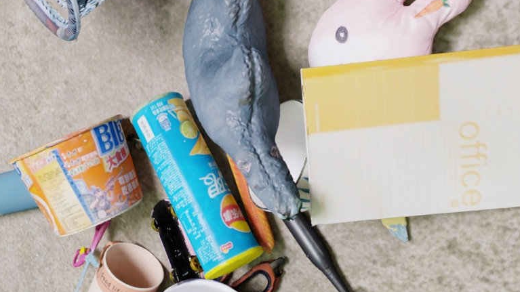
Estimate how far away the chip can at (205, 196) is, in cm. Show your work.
Edges: (149, 101), (236, 268)
Actual size across the view ≈ 21.5 cm
Apparent size = sqrt((236 - 149)^2 + (268 - 101)^2) = 188 px
Focal length ≈ 620 px
Distance = focal length * actual size / apparent size = 620 * 21.5 / 188 = 70.9 cm
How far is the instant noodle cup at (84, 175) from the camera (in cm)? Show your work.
Edges: (13, 165), (122, 118)
Actual size across the view ≈ 14.9 cm
Apparent size = sqrt((122 - 13)^2 + (165 - 118)^2) = 119 px
Distance = focal length * actual size / apparent size = 620 * 14.9 / 119 = 77.6 cm
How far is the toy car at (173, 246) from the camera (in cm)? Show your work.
Edges: (157, 202), (189, 279)
Actual size across the view ≈ 10.5 cm
Apparent size = sqrt((189 - 157)^2 + (279 - 202)^2) = 83 px
Distance = focal length * actual size / apparent size = 620 * 10.5 / 83 = 78.4 cm
